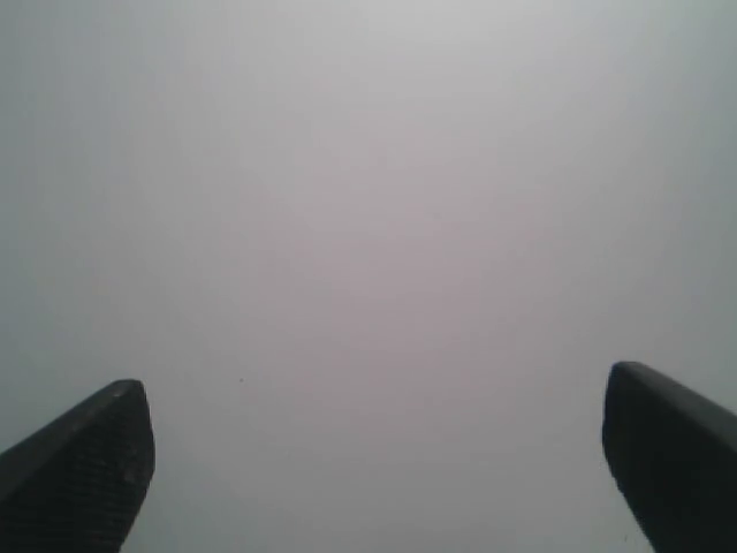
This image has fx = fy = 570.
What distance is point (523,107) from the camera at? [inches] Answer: 22.4 inches
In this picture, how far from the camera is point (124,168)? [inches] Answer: 22.4 inches
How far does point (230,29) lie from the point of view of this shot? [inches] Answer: 22.3 inches
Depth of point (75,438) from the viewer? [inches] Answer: 3.7 inches
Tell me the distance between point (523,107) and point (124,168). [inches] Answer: 15.8 inches
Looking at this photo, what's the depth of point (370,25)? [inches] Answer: 22.3 inches
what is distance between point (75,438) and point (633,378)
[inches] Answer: 3.9 inches
